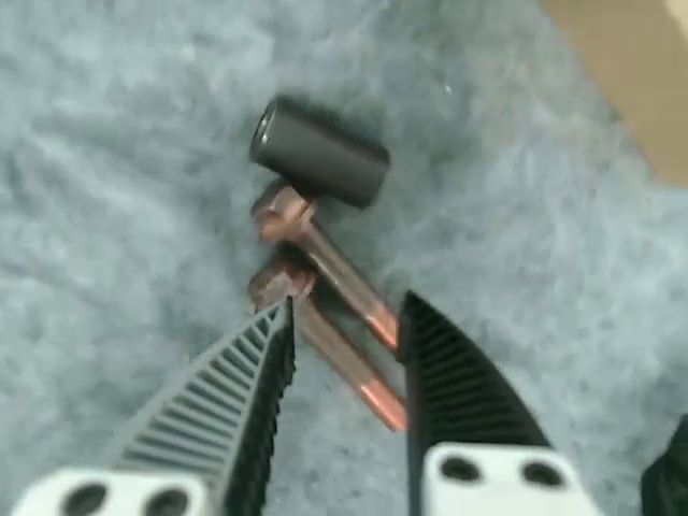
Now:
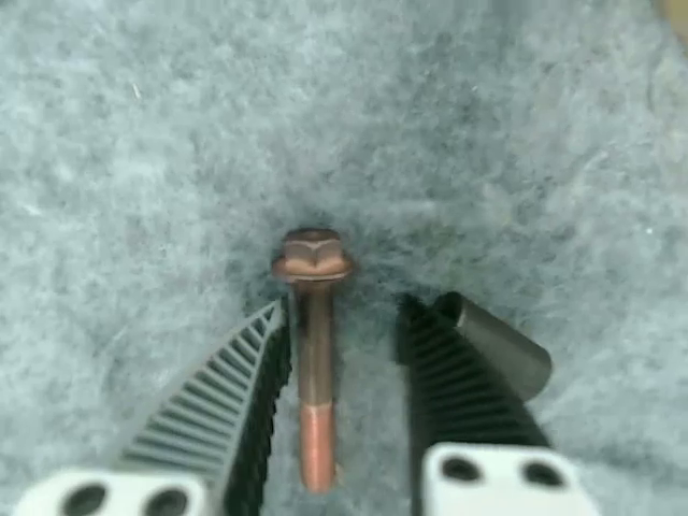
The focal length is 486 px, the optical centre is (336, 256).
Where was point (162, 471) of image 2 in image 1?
on the gripper
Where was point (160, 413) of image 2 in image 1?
on the gripper
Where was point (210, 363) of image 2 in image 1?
on the gripper
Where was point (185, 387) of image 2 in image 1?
on the gripper
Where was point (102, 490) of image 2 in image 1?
on the gripper
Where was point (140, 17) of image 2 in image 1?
out of view
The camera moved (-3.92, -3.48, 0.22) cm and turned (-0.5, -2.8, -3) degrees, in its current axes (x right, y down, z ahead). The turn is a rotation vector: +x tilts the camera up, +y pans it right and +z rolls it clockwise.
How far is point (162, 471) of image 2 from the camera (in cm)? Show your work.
In image 1: it moves with the camera, so can't triangulate
Estimated depth ~ 7.8 cm
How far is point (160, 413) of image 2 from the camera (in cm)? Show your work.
In image 1: it moves with the camera, so can't triangulate
Estimated depth ~ 8.9 cm
